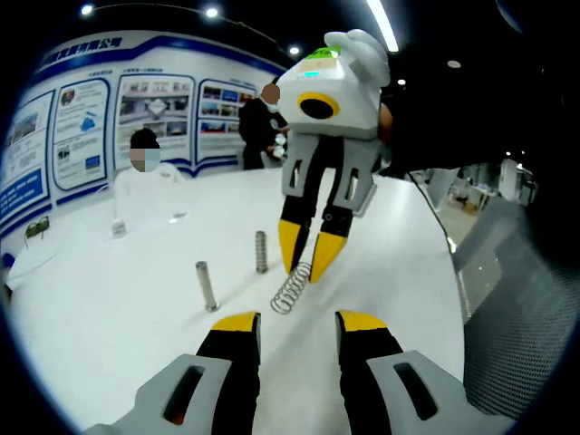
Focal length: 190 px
Q1. quick check: the bare pin near column 207, row 285 or the spring-covered pin near column 261, row 251 closer to cam?
A1. The bare pin.

Q2. What's the camera depth reading for the spot at column 341, row 97?
A2. 9.5 centimetres.

Q3. How far is it from the spot at column 209, row 169 over to the spring-covered pin near column 261, row 251?
A3. 230.5 centimetres.

